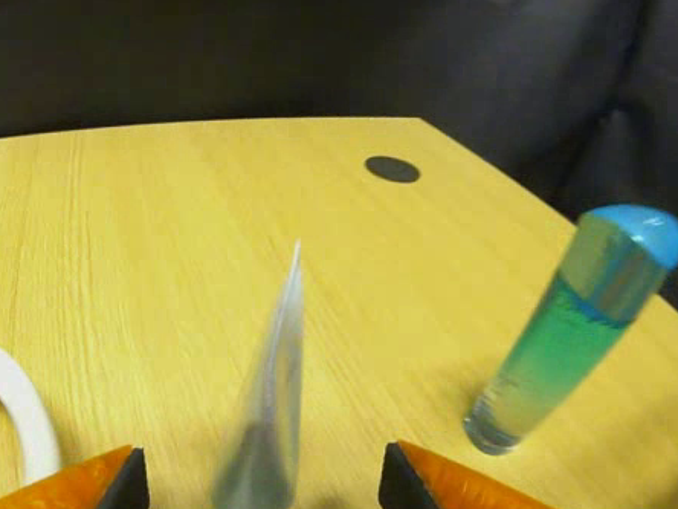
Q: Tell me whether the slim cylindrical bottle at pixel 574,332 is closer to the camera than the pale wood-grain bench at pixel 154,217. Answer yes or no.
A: yes
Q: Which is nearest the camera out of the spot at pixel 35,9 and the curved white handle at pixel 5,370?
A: the curved white handle at pixel 5,370
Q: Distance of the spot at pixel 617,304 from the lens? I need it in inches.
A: 5.6 in
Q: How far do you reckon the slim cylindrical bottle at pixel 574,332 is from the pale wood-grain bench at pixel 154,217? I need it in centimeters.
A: 26.3 cm
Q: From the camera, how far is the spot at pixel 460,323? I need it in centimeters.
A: 28.0 cm
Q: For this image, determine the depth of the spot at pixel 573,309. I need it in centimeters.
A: 15.5 cm
